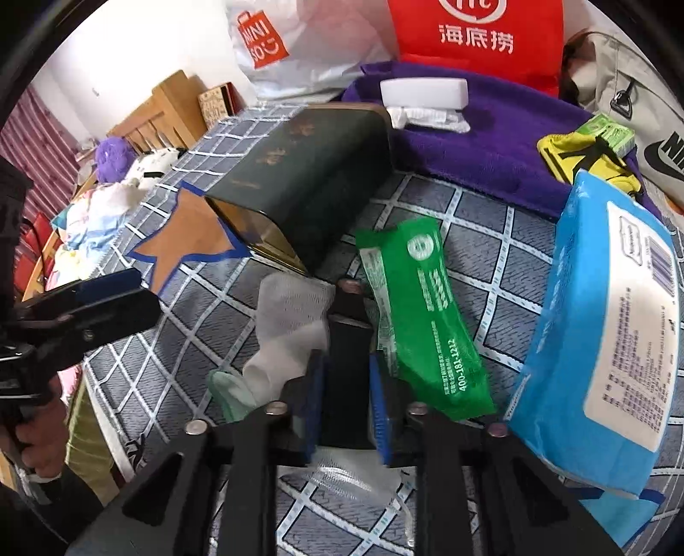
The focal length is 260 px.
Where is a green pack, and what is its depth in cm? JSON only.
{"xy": [423, 338], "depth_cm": 12.6}
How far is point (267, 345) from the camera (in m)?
0.136
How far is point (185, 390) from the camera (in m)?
0.151
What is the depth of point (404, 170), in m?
0.198
